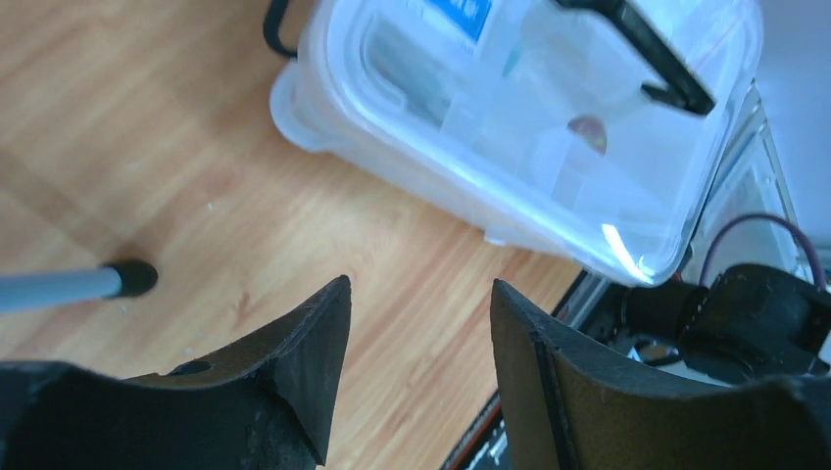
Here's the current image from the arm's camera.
Is the black handle at [685, 95] located at the right of the gripper, in this picture?
a: Yes
b: No
a
how far r the fingers from the lid at [494, 88]
a: 44 millimeters
b: 91 millimeters
b
In the direction the fingers point, how far is the black handle at [685, 95] ahead of the jaws?
a: 71 millimeters
b: 108 millimeters
a
